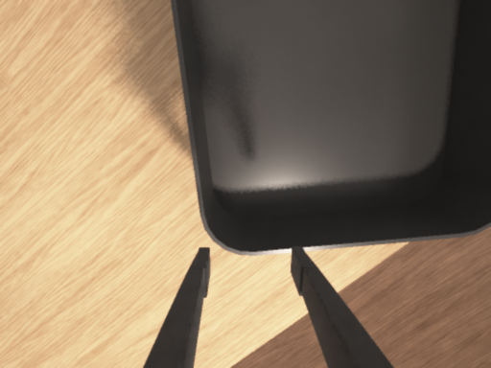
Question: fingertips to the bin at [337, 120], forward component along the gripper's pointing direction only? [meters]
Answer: 0.106 m.

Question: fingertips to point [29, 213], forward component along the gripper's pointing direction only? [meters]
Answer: 0.115 m.

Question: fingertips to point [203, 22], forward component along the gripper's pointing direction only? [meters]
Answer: 0.109 m.

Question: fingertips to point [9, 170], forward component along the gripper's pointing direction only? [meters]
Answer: 0.115 m.

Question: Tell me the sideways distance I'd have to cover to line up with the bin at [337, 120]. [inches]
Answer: 3.3 in right.

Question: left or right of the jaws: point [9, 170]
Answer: Left.

